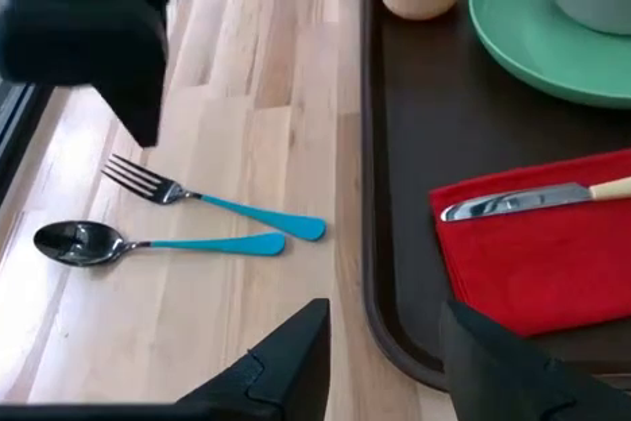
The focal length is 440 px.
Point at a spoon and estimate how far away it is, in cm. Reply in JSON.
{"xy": [81, 243], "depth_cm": 34.3}
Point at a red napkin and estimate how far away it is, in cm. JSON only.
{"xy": [566, 267], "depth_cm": 28.6}
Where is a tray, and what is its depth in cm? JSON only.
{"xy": [461, 123], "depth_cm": 36.8}
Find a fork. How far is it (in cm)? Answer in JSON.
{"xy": [158, 189], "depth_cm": 37.7}
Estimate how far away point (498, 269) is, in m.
0.29
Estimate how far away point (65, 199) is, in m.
0.39
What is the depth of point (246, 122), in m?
0.41
